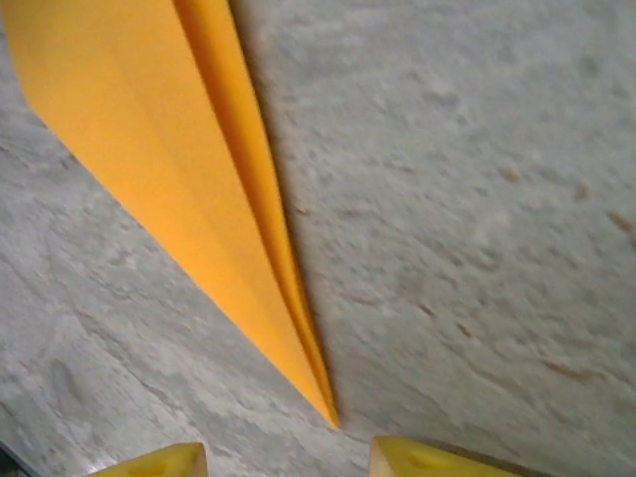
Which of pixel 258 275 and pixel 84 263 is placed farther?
pixel 84 263

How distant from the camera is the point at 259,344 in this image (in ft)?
0.394

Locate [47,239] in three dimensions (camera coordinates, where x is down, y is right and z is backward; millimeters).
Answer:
(0, -100, -185)

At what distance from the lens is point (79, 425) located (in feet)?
0.718

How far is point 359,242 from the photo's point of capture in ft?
0.311

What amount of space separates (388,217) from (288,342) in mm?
39

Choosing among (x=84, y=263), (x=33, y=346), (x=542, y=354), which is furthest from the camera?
(x=33, y=346)

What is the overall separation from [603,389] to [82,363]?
0.596 ft

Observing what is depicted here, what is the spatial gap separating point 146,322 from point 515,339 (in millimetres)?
110

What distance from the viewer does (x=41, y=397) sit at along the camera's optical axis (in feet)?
0.795

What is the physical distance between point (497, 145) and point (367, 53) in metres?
0.025

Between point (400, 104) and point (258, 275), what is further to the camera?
point (258, 275)

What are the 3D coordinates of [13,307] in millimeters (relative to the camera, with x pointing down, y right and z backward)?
(32, -143, -233)

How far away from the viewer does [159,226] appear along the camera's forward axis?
134 mm

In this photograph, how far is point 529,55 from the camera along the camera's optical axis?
2.75 inches

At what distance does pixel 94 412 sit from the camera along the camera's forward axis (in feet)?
0.661

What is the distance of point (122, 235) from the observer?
0.149 metres

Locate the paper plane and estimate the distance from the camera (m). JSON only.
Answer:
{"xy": [175, 148], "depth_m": 0.119}
